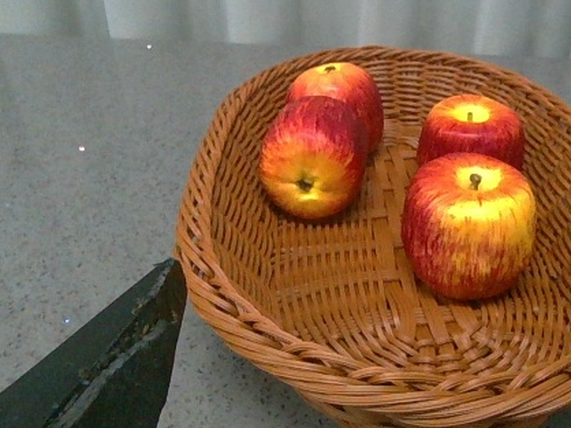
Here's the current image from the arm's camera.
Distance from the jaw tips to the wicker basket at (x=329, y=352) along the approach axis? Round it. Approximately 5 cm
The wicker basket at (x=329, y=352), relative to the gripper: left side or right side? Left
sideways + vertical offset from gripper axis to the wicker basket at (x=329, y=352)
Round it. Left: 2 cm, then down: 8 cm
